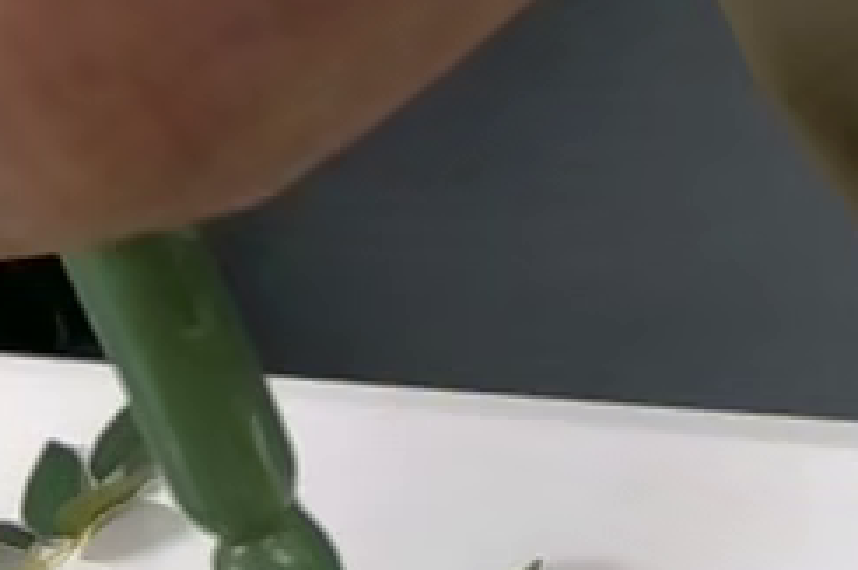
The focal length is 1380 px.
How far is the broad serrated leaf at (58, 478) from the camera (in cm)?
58.0
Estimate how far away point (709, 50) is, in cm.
166.9
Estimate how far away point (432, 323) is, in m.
1.593
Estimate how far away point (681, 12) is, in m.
1.741
